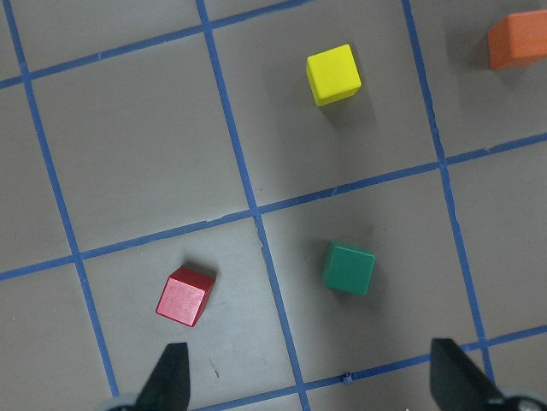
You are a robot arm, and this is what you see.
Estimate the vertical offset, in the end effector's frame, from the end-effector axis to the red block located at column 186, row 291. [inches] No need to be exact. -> down by 3
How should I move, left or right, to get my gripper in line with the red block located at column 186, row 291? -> left
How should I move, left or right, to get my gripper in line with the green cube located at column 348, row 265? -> right
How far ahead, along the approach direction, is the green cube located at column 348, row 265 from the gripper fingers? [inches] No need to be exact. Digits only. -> 11
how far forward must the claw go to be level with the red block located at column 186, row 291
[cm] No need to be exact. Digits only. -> 29
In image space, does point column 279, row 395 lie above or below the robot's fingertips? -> below
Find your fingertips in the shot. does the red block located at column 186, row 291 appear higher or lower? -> higher
